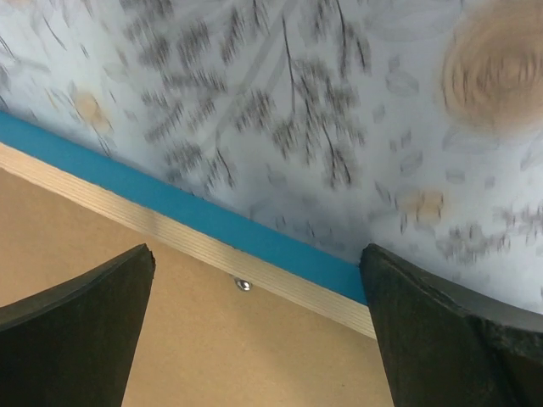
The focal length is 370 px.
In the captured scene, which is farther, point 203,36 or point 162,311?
point 162,311

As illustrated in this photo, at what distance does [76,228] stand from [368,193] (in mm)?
148

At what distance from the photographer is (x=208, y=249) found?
0.153m

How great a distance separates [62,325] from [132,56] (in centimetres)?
10.1

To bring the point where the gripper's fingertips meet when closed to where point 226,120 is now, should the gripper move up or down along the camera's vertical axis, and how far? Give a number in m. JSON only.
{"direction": "up", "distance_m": 0.051}

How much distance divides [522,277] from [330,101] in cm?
9.8

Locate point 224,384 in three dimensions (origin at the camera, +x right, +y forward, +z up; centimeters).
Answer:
(-2.9, 22.2, -11.1)

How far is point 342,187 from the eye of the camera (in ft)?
0.461

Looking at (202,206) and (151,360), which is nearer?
(202,206)

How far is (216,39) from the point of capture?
0.125 meters

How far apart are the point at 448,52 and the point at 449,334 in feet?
0.260

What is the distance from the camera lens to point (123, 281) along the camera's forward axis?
0.378ft

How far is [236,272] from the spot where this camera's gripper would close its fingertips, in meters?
0.014

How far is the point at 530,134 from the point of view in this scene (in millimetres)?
114

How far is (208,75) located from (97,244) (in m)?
0.112

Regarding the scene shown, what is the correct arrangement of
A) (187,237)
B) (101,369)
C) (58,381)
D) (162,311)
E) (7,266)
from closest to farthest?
1. (58,381)
2. (101,369)
3. (187,237)
4. (162,311)
5. (7,266)

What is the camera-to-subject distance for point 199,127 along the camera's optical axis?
0.144 m

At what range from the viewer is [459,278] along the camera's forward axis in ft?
0.481

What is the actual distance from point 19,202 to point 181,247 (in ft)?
0.345

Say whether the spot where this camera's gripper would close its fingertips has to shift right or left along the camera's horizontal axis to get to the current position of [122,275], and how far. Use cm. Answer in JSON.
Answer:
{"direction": "left", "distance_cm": 4.1}

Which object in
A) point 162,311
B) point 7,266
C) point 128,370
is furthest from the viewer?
point 7,266

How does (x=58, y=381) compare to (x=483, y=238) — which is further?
(x=483, y=238)

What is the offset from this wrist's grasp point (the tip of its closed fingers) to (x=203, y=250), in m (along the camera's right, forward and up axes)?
(-0.023, 0.005, 0.000)

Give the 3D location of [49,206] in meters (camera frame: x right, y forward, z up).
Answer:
(-0.116, 0.187, -0.002)

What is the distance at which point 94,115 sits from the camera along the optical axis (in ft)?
0.509

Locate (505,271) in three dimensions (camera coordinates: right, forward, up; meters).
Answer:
(0.088, 0.140, -0.026)

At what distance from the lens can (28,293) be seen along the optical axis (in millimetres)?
237
